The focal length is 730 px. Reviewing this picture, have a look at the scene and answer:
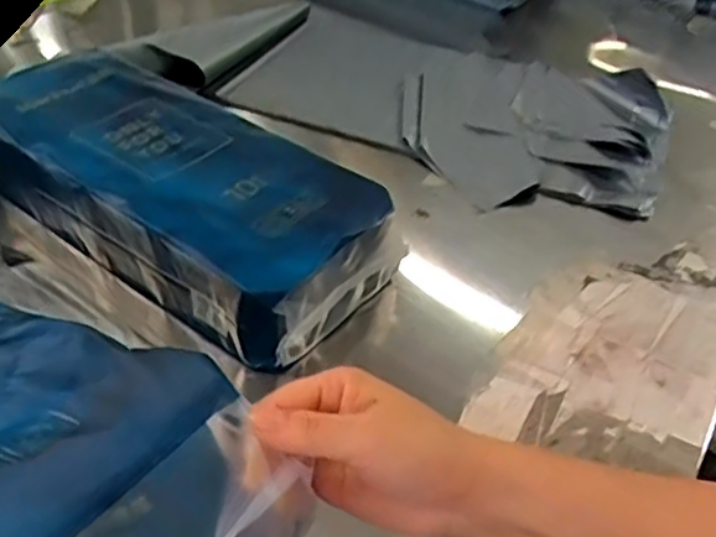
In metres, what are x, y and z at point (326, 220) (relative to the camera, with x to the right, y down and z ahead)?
(-0.032, -0.048, 0.733)

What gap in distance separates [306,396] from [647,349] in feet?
1.878

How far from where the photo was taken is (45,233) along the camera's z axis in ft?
2.841

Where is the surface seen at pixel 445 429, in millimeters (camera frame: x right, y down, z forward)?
(41, 76, 344)

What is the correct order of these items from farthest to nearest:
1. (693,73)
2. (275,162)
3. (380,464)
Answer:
(693,73) → (275,162) → (380,464)

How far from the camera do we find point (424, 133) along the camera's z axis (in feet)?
3.358

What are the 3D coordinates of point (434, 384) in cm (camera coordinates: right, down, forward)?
(8.2, 12.6, 79.6)

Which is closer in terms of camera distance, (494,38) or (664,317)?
(664,317)

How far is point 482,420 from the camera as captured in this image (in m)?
0.720

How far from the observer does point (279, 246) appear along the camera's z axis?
708 mm

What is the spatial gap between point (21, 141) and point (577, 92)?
0.780 meters

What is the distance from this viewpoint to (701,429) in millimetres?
740

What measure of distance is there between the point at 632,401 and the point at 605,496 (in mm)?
433

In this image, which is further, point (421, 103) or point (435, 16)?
point (435, 16)

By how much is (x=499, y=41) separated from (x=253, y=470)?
116.3 centimetres

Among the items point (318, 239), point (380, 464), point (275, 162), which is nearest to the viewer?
point (380, 464)

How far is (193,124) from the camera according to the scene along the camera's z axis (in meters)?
0.850

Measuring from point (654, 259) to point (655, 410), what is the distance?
25.2 cm

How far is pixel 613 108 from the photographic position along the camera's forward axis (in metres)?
1.121

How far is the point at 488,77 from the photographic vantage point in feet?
3.554

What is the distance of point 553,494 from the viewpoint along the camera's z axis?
1.100 feet

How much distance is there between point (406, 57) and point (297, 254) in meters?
0.556

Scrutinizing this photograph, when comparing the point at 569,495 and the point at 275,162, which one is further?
the point at 275,162
